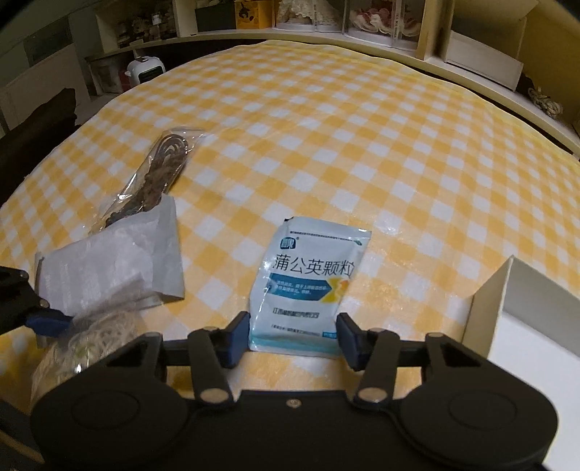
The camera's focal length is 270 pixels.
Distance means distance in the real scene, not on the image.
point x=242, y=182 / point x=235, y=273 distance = 0.086 m
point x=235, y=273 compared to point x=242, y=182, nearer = point x=235, y=273
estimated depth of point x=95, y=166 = 0.244 m
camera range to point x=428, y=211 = 0.208 m
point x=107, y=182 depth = 0.230 m
